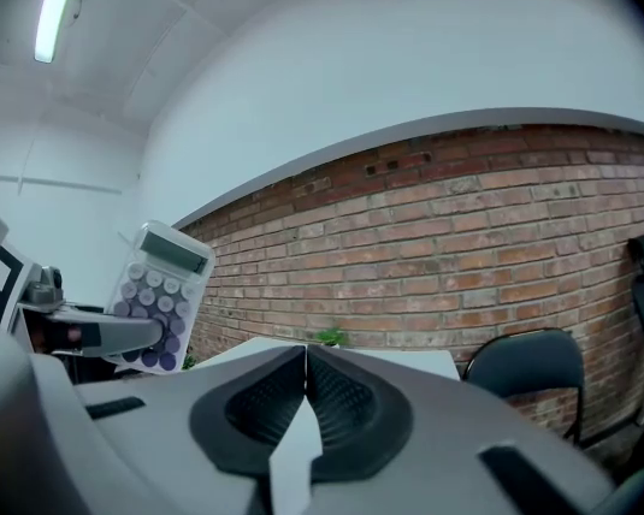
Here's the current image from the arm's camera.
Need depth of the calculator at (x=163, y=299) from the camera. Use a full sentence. The distance between the lens and the calculator at (x=163, y=299) is 13.7 centimeters.
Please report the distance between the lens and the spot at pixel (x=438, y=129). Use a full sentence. Looking through the camera, the spot at pixel (x=438, y=129) is about 43.1 centimeters away.
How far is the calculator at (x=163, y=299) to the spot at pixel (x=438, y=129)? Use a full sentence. The straight-line distance between the calculator at (x=163, y=299) and the spot at pixel (x=438, y=129) is 72.2 centimeters.
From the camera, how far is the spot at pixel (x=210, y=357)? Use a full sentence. The estimated depth of the spot at pixel (x=210, y=357) from the camera is 101.2 centimeters.
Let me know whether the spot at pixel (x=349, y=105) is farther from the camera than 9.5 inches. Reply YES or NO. YES
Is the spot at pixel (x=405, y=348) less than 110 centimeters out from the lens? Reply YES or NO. YES
